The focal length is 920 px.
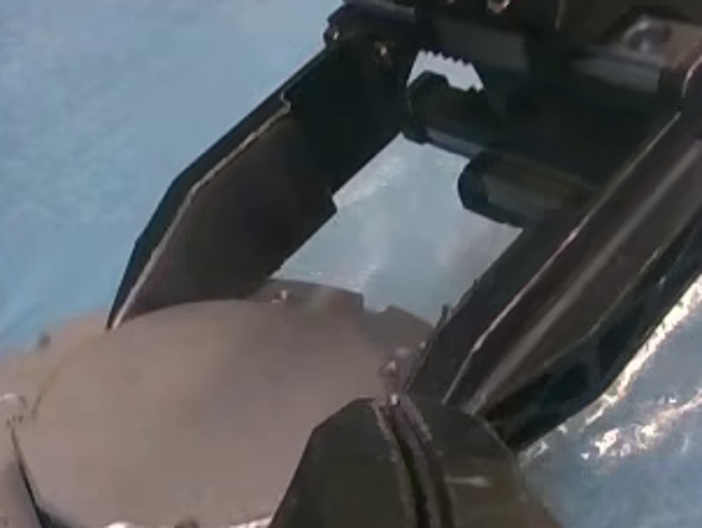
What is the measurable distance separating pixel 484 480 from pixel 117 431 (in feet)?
0.220

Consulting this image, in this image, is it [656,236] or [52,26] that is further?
[52,26]

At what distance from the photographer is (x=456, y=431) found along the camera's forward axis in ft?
0.282

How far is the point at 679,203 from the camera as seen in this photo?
130 millimetres

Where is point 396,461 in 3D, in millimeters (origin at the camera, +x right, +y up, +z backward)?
(4, -18, -80)

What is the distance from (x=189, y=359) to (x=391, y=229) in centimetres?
13.2

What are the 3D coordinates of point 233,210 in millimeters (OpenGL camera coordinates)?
(-21, 9, -162)

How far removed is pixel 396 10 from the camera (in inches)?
6.51

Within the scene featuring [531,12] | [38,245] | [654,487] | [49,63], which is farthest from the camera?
[49,63]

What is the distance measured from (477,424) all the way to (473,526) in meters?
0.018

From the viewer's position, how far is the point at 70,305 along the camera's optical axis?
229 mm

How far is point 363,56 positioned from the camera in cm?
17.4

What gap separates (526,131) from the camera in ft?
0.560

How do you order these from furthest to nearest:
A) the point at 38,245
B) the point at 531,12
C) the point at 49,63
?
the point at 49,63
the point at 38,245
the point at 531,12

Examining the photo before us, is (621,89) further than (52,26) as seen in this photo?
No

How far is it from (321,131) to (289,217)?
0.056 feet

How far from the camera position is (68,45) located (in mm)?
328

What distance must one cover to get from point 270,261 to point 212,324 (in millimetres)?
23

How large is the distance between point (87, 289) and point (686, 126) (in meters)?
0.154

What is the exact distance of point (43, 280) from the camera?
23.5 centimetres

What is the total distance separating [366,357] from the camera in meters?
0.143

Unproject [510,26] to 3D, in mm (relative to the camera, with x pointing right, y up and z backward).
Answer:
(24, 36, -145)

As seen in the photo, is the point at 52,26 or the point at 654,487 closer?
the point at 654,487
